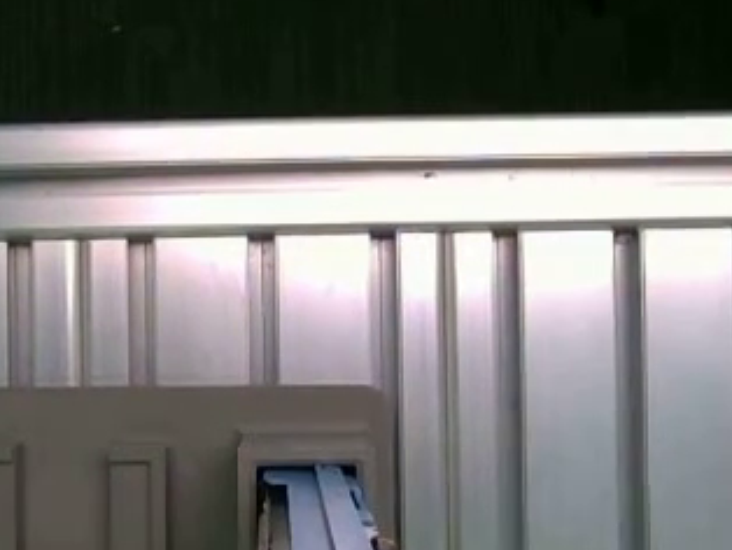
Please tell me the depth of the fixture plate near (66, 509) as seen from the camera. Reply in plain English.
Roughly 27.9 centimetres from the viewpoint.
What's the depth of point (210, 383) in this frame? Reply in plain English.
Roughly 29.5 centimetres.
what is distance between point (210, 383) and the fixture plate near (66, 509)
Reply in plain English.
Somewhere around 6.0 centimetres.
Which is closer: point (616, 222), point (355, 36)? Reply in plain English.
Point (616, 222) is the nearer one.
